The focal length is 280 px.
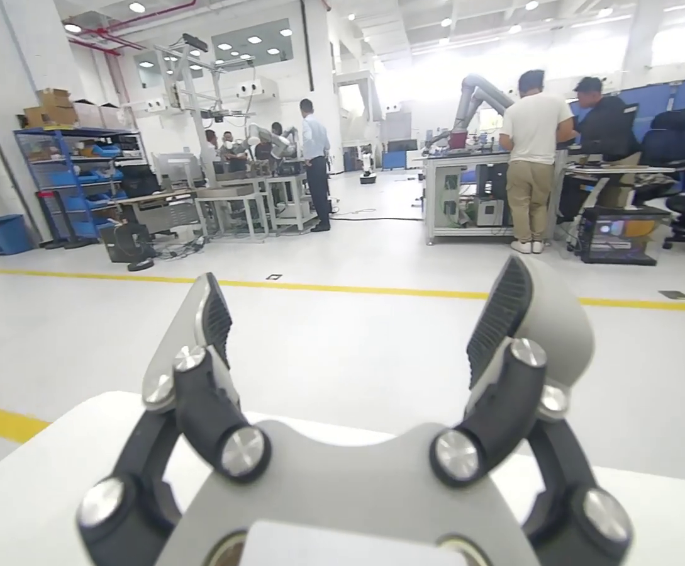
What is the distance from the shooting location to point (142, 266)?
125.65 inches

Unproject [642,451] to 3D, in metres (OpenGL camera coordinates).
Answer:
(1.055, -0.582, -1.010)

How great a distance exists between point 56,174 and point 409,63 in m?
6.70

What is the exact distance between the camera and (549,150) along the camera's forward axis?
221.2 centimetres

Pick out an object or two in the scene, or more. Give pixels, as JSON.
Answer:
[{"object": "white table", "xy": [21, 478]}]

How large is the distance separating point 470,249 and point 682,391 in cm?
179.5

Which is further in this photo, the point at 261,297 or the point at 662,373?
the point at 261,297

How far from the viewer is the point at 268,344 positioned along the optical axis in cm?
178.9

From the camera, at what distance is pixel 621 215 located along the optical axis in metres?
2.12

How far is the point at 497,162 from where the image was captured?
8.564 ft

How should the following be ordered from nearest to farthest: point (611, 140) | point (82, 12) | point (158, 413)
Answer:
1. point (158, 413)
2. point (611, 140)
3. point (82, 12)

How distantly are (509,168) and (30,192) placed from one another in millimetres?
5839

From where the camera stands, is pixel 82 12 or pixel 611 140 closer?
pixel 611 140

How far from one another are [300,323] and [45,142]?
180.72 inches

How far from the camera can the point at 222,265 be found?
122.34 inches

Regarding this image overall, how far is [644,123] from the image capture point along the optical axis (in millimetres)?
2040

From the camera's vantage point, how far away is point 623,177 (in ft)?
7.07

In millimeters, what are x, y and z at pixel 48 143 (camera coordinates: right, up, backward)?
(-3927, 1887, -3713)
